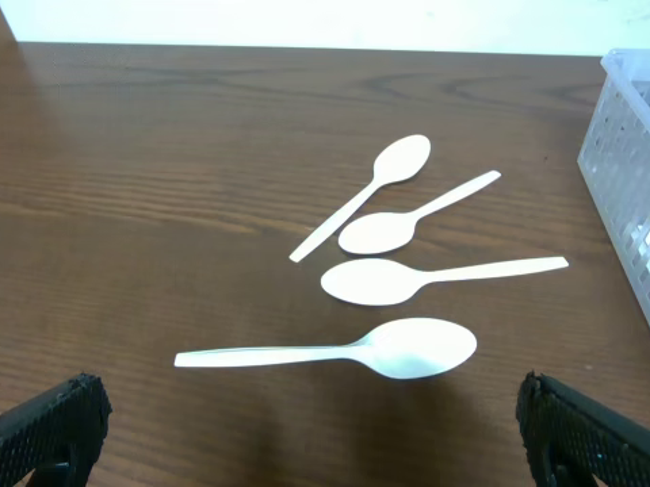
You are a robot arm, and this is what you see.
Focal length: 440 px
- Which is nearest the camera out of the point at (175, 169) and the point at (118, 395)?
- the point at (118, 395)
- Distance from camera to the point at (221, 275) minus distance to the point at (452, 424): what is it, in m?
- ~0.073 m
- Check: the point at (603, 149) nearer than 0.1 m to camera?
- no
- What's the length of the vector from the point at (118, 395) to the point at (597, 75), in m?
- ~0.566 m
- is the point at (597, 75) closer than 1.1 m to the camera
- yes
